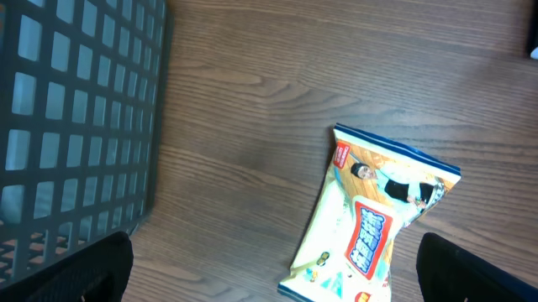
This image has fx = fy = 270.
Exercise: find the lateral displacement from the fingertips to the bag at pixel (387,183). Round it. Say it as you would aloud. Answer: Right by thirteen centimetres
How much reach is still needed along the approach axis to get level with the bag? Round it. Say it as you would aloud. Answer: Eighteen centimetres
